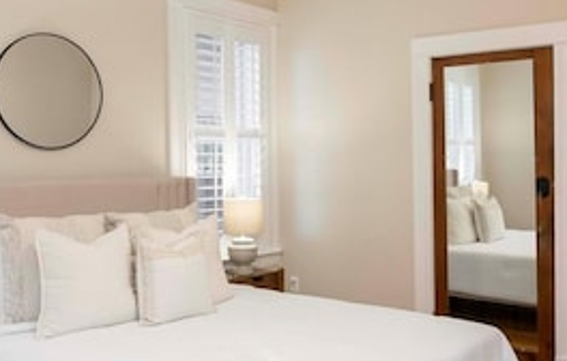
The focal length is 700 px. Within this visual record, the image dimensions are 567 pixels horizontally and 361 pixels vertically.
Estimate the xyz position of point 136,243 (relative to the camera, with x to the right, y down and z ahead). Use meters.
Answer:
(-0.67, 0.29, 3.25)

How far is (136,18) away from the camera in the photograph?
14.1ft

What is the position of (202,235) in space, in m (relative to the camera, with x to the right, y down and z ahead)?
(-0.39, 0.28, 3.50)

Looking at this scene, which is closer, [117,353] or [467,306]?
[117,353]

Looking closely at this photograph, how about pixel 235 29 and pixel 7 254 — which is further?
pixel 235 29

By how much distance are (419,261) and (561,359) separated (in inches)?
42.5

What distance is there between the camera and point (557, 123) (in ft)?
13.2

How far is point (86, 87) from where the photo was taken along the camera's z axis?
13.1 ft

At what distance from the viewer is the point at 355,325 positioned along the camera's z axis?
2995 millimetres

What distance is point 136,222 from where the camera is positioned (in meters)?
3.48

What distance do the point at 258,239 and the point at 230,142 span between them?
764mm

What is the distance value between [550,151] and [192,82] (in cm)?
227

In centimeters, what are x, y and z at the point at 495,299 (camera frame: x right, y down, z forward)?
(134, 76, 435)

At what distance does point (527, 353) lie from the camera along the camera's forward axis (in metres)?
4.19

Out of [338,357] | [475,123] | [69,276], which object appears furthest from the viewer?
[475,123]

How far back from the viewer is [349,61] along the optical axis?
4958mm

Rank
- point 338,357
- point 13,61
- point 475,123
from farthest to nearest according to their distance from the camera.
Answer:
1. point 475,123
2. point 13,61
3. point 338,357

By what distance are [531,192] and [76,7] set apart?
2.82 m

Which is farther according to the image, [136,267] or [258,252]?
[258,252]

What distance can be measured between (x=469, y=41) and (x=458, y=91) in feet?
1.03

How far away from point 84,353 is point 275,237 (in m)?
2.75

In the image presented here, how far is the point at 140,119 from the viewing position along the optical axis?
4303mm

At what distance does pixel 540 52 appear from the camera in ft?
13.5
